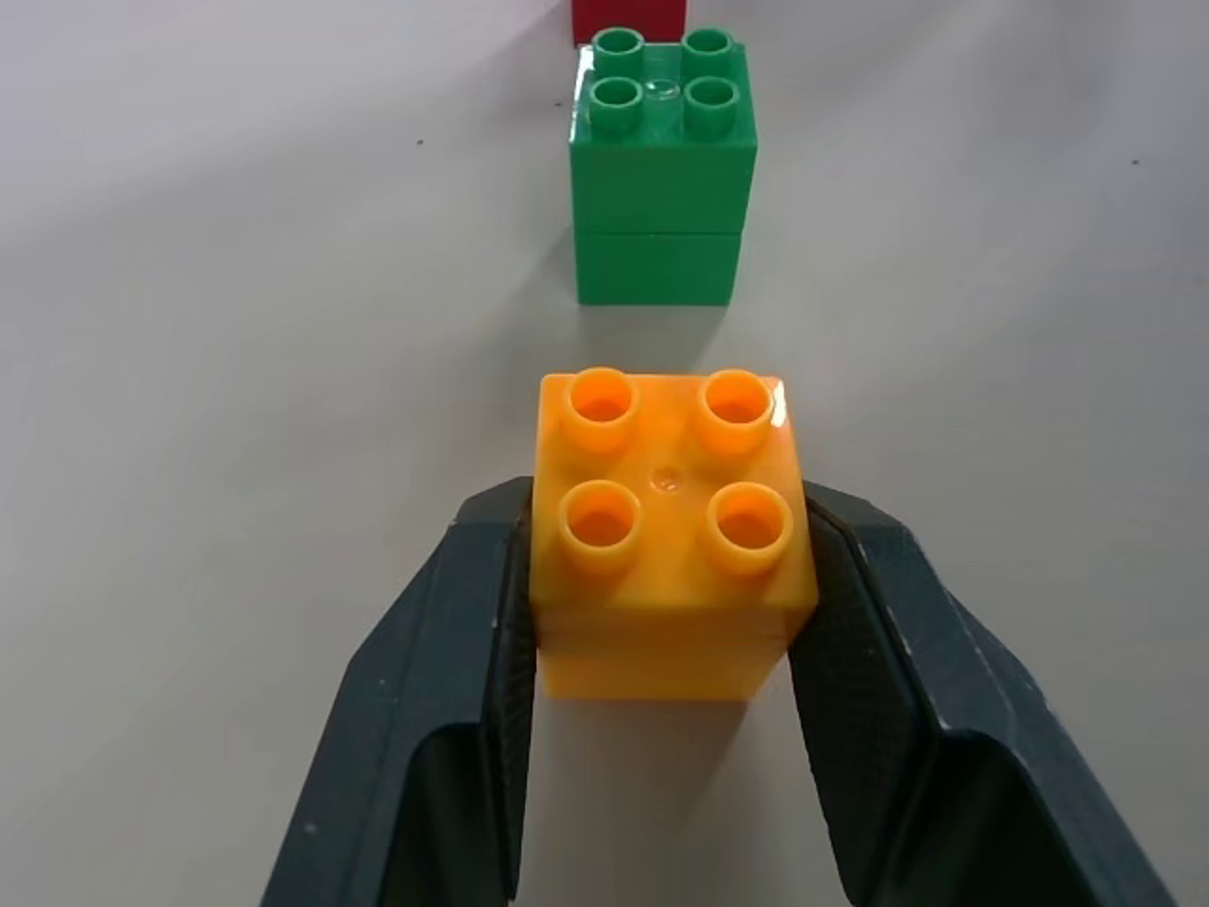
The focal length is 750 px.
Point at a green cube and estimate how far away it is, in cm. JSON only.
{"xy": [665, 118], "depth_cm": 13.0}
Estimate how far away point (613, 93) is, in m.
0.129
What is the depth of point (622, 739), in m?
0.098
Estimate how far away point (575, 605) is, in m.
0.078
